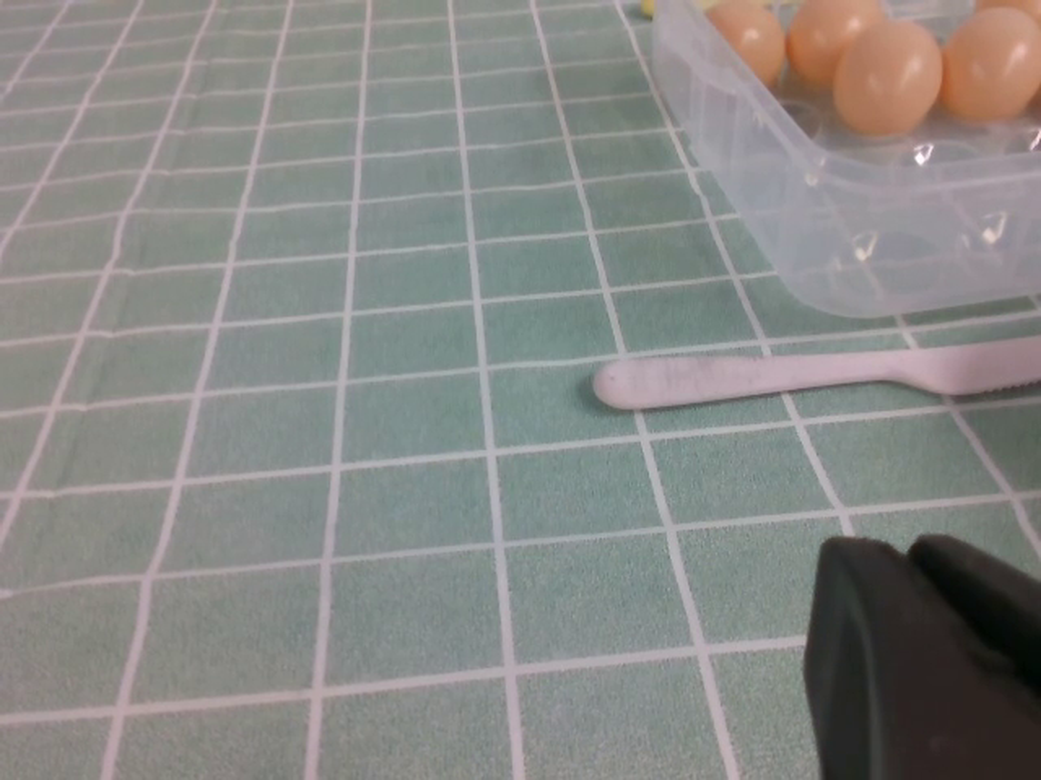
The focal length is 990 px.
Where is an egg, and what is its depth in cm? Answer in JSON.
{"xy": [890, 69], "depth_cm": 40.0}
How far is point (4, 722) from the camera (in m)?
0.243
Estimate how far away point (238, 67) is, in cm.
54.3
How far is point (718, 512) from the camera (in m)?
0.278
